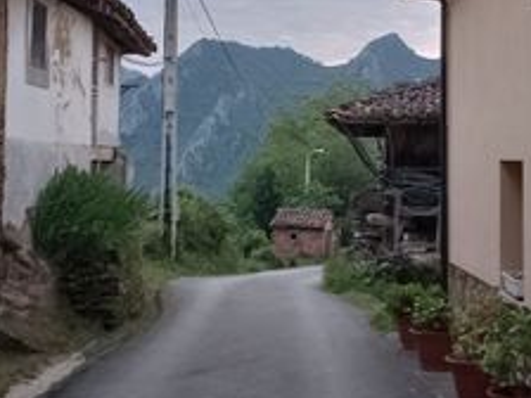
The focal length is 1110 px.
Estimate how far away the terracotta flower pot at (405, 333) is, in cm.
1148.4
